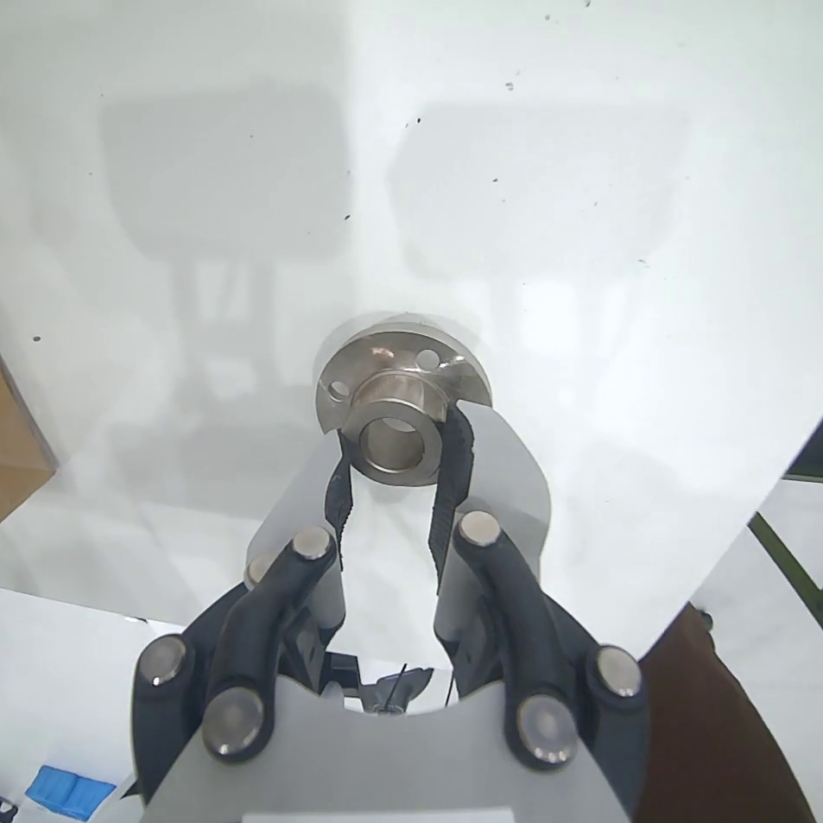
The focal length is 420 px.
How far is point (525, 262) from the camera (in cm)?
11.7
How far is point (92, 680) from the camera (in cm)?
164.1
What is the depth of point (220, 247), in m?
0.127
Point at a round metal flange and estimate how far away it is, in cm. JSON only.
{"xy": [386, 388], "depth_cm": 11.9}
